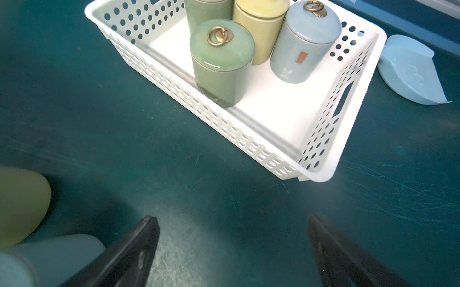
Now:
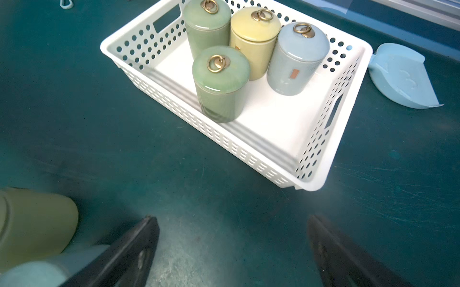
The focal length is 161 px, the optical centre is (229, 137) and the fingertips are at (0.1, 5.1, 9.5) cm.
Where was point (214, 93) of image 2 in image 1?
[214, 69]
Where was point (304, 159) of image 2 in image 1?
[308, 150]
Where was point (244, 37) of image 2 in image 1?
[249, 12]
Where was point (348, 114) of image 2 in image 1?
[360, 102]
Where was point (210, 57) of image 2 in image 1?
[211, 28]
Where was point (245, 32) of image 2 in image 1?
[251, 6]
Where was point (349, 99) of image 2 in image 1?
[361, 86]
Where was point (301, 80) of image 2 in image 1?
[307, 65]
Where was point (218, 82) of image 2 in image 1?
[218, 57]
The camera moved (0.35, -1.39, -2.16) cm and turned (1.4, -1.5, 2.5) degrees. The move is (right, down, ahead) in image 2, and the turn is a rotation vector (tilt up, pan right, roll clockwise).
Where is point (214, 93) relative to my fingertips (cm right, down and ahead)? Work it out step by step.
Match in image 1: (214, 69)
Lens distortion: small, but non-square pixels can throw off triangulation
Depth by eye ≈ 21.3 cm
Right of the camera ≈ -2.0 cm
Down from the camera ≈ -5.5 cm
From the fingertips = (right, down, depth) − fingertips = (-2.0, -5.5, 21.3) − (0.1, 5.1, 9.5) = (-2.1, -10.6, 11.8) cm
Between the fingers? no
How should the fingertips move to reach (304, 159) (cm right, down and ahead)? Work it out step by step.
Match in image 1: (308, 150)
Lens distortion: small
Without the rotation = (308, 150) rotated by (-1.4, 1.5, -2.5) degrees = (314, 151)
Shift in x = 314 − 304 = 10 px
Pixels from centre = 314 − 229 = 85 px
Depth = (focal length × move right − pixels from centre × move ahead) / shift = (161 × 0.35 − 85 × (-2.16)) / 10 = (56.35 − (-183.6)) / 10 = 239.95 / 10 = 24.0 cm
Right of the camera ≈ 11.1 cm
Down from the camera ≈ 3.1 cm
From the fingertips = (right, down, depth) − fingertips = (11.1, 3.1, 24.0) − (0.1, 5.1, 9.5) = (11.0, -2.0, 14.5) cm
Between the fingers? no
